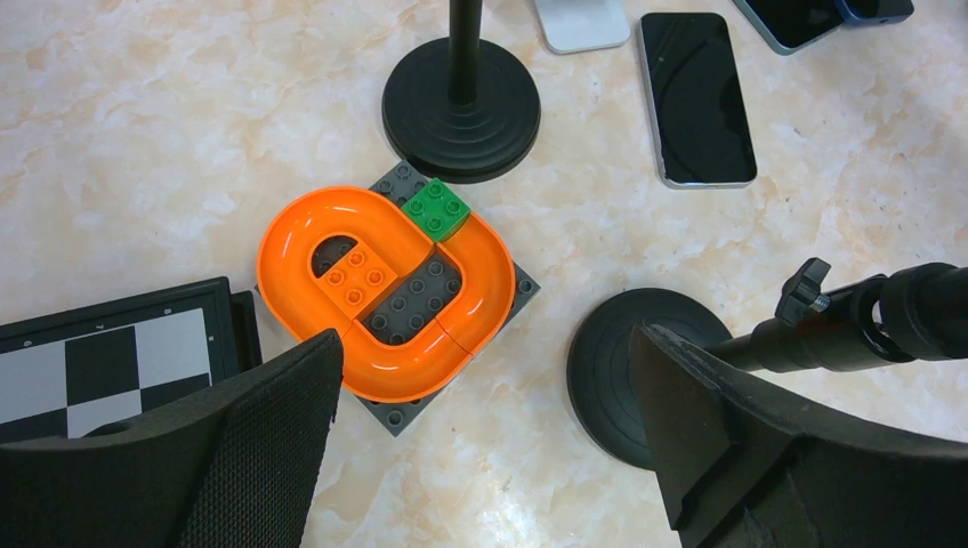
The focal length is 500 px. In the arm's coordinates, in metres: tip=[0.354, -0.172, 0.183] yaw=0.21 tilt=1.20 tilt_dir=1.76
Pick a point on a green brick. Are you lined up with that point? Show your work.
Green brick: pixel (435, 208)
Spot straight below the gripper: (477, 391)
Gap right in the picture ~ -0.028 m
Gap up in the picture ~ 0.107 m
Picture right, in the arm's axes = (cos(yaw), sin(yaw)) = (cos(0.21), sin(0.21)) = (0.978, 0.208)
Picture up, in the arm's axes = (-sin(yaw), cos(yaw)) = (-0.208, 0.978)
Move = gap right * picture right + gap up * picture up = -0.028 * (0.978, 0.208) + 0.107 * (-0.208, 0.978) = (-0.050, 0.099) m
New position = tip + move = (0.354, -0.172) + (-0.050, 0.099) = (0.304, -0.073) m
Distance to move = sqrt((-0.050)**2 + 0.099**2) = 0.111 m
Lined up (within 0.02 m)? 0.111 >= 0.02, so no
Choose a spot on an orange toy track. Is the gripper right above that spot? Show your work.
Orange toy track: pixel (392, 373)
Spot straight below the gripper: (477, 391)
Gap right in the picture ~ -0.050 m
Gap up in the picture ~ 0.007 m
Picture right, in the arm's axes = (cos(yaw), sin(yaw)) = (cos(0.21), sin(0.21)) = (0.978, 0.208)
Picture up, in the arm's axes = (-sin(yaw), cos(yaw)) = (-0.208, 0.978)
Move = gap right * picture right + gap up * picture up = -0.050 * (0.978, 0.208) + 0.007 * (-0.208, 0.978) = (-0.050, -0.004) m
New position = tip + move = (0.354, -0.172) + (-0.050, -0.004) = (0.304, -0.176) m
Distance to move = sqrt((-0.050)**2 + (-0.004)**2) = 0.050 m
Lined up (within 0.02 m)? 0.050 >= 0.02, so no
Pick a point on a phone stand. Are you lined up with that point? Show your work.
Phone stand: pixel (461, 103)
Spot straight below the gripper: (477, 391)
Gap right in the picture ~ -0.014 m
Gap up in the picture ~ 0.189 m
Picture right, in the arm's axes = (cos(yaw), sin(yaw)) = (cos(0.21), sin(0.21)) = (0.978, 0.208)
Picture up, in the arm's axes = (-sin(yaw), cos(yaw)) = (-0.208, 0.978)
Move = gap right * picture right + gap up * picture up = -0.014 * (0.978, 0.208) + 0.189 * (-0.208, 0.978) = (-0.053, 0.182) m
New position = tip + move = (0.354, -0.172) + (-0.053, 0.182) = (0.301, 0.010) m
Distance to move = sqrt((-0.053)**2 + 0.182**2) = 0.190 m
Lined up (within 0.02 m)? 0.190 >= 0.02, so no
